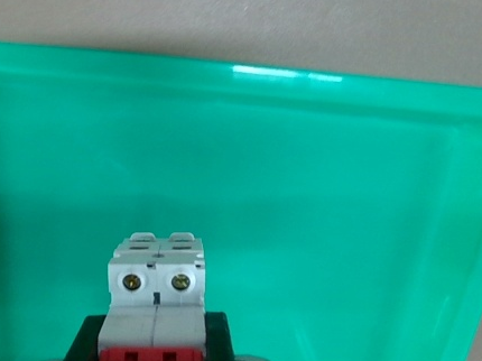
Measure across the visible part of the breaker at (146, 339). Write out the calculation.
Physical span: about 3.4 cm
Opposite edges: (99, 339), (205, 339)
Span in the image = 205 - 99 = 106 px
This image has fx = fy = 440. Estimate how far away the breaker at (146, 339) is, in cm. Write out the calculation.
Distance = focal length * physical span / span in the image = 440 * 3.4 / 106 = 14.1 cm
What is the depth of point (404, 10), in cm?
23.4
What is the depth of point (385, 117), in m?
0.248
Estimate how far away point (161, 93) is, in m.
0.247
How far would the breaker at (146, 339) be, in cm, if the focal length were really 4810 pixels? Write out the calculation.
Distance = focal length * physical span / span in the image = 4810 * 3.4 / 106 = 154.3 cm
